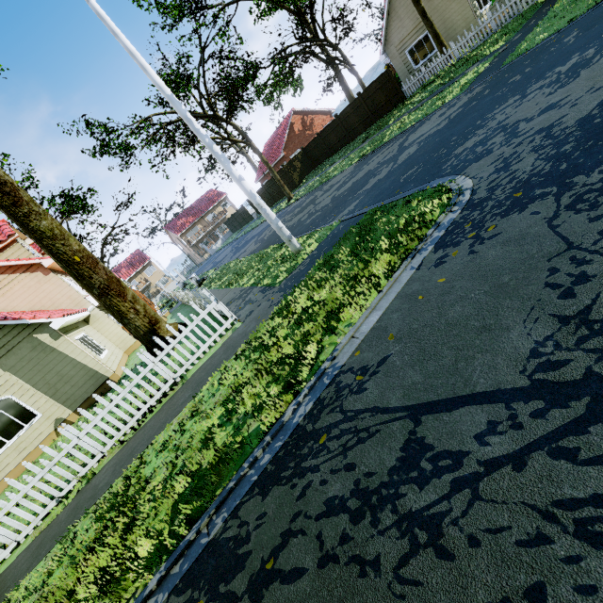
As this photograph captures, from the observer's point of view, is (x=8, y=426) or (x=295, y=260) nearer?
(x=295, y=260)

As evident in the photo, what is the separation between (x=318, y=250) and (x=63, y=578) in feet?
23.6

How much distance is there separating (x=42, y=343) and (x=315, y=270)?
12.0 m

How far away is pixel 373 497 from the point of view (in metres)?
2.09

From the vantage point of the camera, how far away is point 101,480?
562 centimetres

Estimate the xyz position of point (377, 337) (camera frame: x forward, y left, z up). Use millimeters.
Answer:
(3424, -861, -412)

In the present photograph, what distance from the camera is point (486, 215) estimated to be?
12.4 feet

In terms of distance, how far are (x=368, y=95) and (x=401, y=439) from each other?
2537cm

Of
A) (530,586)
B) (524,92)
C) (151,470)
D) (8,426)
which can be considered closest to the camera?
(530,586)

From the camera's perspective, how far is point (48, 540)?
16.8 ft

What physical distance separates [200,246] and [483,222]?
62.6 m

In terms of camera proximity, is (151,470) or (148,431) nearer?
(151,470)

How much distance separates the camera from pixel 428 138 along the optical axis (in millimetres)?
9047

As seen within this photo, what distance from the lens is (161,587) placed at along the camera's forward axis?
2811 mm

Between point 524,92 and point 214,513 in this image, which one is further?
point 524,92

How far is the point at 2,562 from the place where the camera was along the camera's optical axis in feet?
19.1

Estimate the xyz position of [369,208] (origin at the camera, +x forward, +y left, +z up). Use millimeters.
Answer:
(7609, -1724, 2342)

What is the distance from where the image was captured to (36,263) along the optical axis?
15.6 metres

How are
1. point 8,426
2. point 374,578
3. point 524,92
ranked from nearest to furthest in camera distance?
point 374,578, point 524,92, point 8,426

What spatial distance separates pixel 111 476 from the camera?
5.43 m

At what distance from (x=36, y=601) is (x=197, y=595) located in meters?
2.97

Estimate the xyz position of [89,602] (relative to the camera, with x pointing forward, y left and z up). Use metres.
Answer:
(3.25, 2.29, -3.24)

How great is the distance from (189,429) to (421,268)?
167 inches
